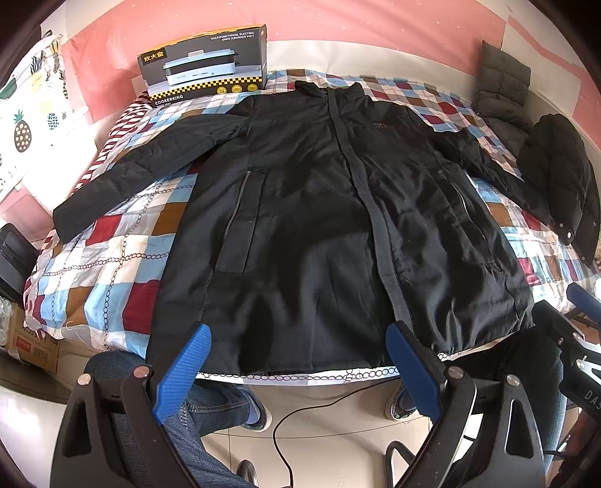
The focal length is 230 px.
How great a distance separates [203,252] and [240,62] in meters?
0.658

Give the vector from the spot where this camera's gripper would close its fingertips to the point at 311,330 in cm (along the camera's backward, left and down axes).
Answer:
(-6.5, -1.3, 2.8)

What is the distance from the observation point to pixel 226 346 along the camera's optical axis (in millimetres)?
188

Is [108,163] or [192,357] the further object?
[108,163]

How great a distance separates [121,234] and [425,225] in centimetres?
45.5

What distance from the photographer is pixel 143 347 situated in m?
0.215

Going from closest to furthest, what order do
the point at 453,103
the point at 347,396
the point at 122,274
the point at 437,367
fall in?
the point at 437,367 → the point at 122,274 → the point at 347,396 → the point at 453,103

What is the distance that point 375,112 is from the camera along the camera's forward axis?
1.545ft

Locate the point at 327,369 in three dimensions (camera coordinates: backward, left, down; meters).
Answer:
(-0.184, -0.026, 0.097)

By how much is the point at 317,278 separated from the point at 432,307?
0.129 m

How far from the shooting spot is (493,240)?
0.865 feet

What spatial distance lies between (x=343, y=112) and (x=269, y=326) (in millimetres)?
515

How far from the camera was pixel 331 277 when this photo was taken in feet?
0.738

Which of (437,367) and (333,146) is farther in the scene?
(333,146)

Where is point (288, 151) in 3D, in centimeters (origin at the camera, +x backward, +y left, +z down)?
(-36.3, 1.5, -18.0)

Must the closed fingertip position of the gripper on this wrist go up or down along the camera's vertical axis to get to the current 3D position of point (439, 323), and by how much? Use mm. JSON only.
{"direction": "down", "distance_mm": 32}

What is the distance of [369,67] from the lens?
674 millimetres

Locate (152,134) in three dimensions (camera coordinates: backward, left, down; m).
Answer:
(-0.471, 0.392, -0.335)

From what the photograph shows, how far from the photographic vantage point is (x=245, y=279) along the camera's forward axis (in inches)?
8.88

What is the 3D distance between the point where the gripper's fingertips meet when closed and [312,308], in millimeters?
77

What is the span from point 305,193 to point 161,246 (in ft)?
0.685

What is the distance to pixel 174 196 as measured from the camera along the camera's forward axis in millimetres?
336

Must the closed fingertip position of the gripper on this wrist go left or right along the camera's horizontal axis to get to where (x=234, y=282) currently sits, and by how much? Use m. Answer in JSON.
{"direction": "left", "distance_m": 0.062}

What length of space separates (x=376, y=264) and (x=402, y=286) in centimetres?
3.6

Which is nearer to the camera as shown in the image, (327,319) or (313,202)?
(327,319)

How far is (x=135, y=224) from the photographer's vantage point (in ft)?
0.981

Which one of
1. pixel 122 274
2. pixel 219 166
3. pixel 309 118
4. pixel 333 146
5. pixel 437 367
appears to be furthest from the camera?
pixel 309 118
